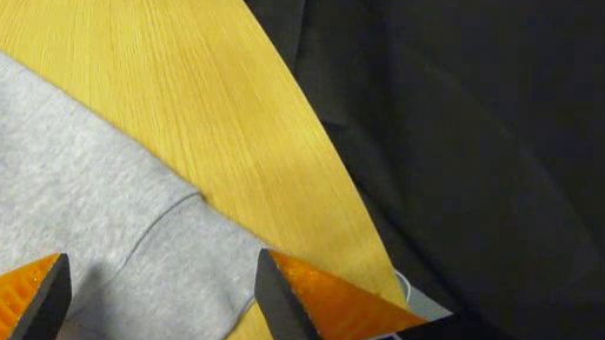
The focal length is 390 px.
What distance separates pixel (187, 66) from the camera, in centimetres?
About 23.5 cm
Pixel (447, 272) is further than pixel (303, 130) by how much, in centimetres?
About 41.6 cm
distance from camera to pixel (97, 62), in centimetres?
About 21.8 cm
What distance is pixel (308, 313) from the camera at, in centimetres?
About 11.0 cm
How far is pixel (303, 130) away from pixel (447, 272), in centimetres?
About 55.7 cm
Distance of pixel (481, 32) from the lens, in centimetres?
About 44.6 cm
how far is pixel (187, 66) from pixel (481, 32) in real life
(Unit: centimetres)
About 41.2 cm
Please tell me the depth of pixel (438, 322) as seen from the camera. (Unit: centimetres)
About 9.5 cm
